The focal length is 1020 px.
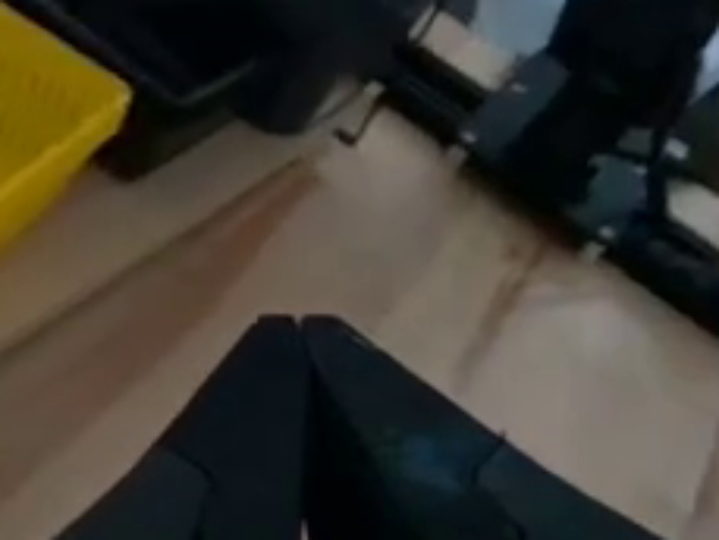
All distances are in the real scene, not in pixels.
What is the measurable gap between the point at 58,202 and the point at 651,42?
0.38m

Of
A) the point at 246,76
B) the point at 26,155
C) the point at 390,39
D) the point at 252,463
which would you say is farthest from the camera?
the point at 390,39

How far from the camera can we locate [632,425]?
0.61m

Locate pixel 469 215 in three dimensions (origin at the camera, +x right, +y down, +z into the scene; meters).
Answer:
(0.070, -0.037, 0.688)

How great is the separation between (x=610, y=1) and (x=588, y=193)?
0.461 feet

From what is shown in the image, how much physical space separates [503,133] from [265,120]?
0.21 metres

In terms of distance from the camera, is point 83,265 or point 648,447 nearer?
point 83,265

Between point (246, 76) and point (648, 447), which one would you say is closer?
point (246, 76)

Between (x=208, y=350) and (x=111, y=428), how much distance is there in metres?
0.07

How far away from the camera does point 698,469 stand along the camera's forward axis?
2.013ft

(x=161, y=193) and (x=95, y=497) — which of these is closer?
(x=95, y=497)

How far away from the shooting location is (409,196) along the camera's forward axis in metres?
0.67

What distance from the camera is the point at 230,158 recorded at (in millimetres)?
536

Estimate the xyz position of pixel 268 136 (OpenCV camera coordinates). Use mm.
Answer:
(-52, -75, 566)

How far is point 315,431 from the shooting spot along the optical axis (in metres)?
0.09

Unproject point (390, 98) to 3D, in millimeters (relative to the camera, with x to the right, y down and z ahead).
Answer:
(21, -125, 741)

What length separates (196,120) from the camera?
47.5 centimetres

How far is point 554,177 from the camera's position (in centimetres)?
71.4

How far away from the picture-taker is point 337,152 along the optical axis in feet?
2.18

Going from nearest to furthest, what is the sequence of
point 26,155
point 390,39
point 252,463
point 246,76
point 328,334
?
point 252,463 → point 328,334 → point 26,155 → point 246,76 → point 390,39

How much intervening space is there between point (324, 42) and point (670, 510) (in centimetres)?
30.8

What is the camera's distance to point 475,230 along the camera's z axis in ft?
2.23

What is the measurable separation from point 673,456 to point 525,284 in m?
0.13
